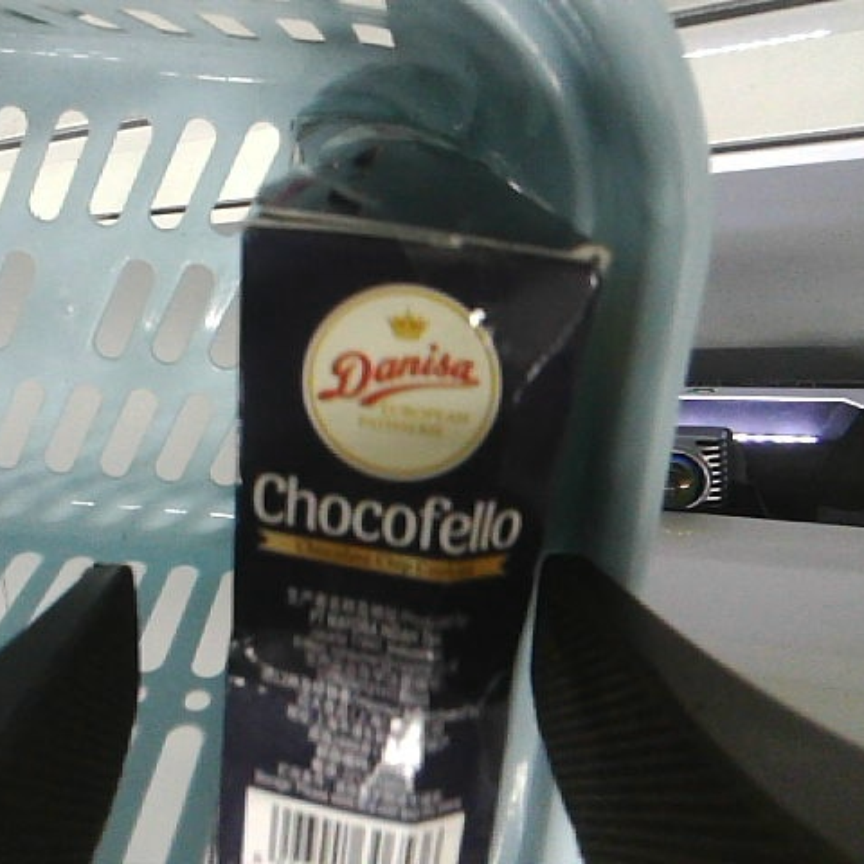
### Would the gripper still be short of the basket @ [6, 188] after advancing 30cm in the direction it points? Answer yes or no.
no

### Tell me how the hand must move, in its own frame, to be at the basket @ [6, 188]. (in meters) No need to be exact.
You'd move 0.09m to the left, 0.04m up and 0.16m forward.

